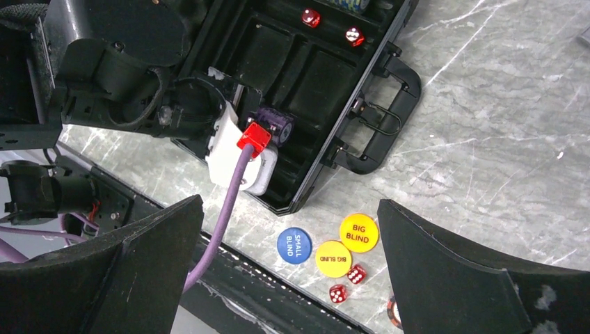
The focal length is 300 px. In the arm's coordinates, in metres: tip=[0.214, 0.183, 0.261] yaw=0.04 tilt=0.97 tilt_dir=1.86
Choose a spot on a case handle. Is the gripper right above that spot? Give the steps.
Case handle: pixel (361, 165)
Where the gripper would land: (365, 189)
Gap right in the image: about -0.001 m
Gap up in the image: about 0.029 m
Image right, in the arm's axes = (cos(yaw), sin(yaw)) = (cos(0.04), sin(0.04)) = (0.999, 0.040)
Image up, in the arm's axes = (-sin(yaw), cos(yaw)) = (-0.040, 0.999)
Move = gap right * image right + gap up * image up = -0.001 * (0.999, 0.040) + 0.029 * (-0.040, 0.999) = (-0.002, 0.029) m
Target = tip + move = (0.214, 0.183) + (-0.002, 0.029) = (0.212, 0.212) m
Distance to move = sqrt((-0.002)^2 + 0.029^2) = 0.029 m
Lined up (within 0.02 m)? 0.029 >= 0.02, so no
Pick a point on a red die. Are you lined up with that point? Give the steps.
Red die: pixel (339, 289)
Where the gripper would land: (365, 189)
Gap right in the image: about -0.033 m
Gap up in the image: about -0.126 m
Image right, in the arm's axes = (cos(yaw), sin(yaw)) = (cos(0.04), sin(0.04)) = (0.999, 0.040)
Image up, in the arm's axes = (-sin(yaw), cos(yaw)) = (-0.040, 0.999)
Move = gap right * image right + gap up * image up = -0.033 * (0.999, 0.040) + (-0.126) * (-0.040, 0.999) = (-0.028, -0.127) m
Target = tip + move = (0.214, 0.183) + (-0.028, -0.127) = (0.186, 0.056) m
Distance to move = sqrt((-0.028)^2 + (-0.127)^2) = 0.130 m
Lined up (within 0.02 m)? 0.130 >= 0.02, so no
